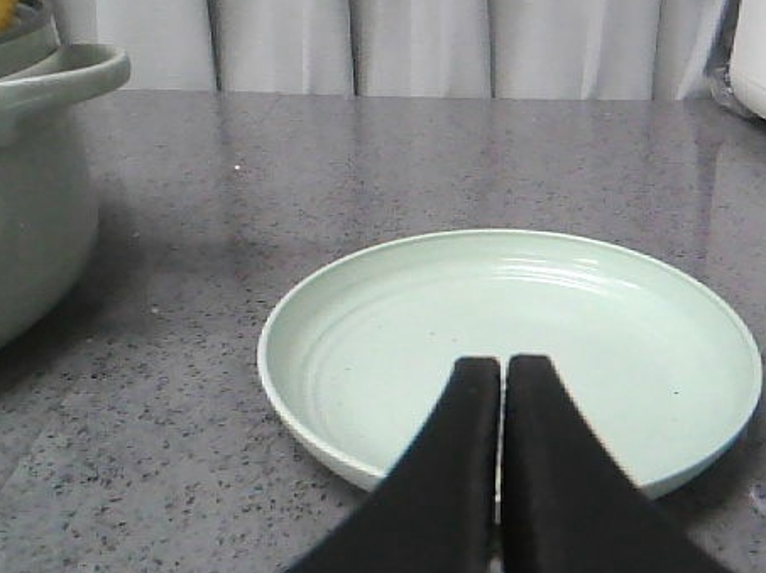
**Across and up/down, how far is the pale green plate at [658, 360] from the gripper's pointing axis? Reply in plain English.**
It's 6.7 cm right and 12.2 cm down.

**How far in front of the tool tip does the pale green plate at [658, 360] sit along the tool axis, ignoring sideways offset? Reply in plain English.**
21.4 cm ahead.

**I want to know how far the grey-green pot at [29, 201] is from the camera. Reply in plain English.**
34.0 cm.

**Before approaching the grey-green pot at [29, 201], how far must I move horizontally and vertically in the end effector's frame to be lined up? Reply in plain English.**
Move the gripper 19.0 cm left and 4.9 cm down.

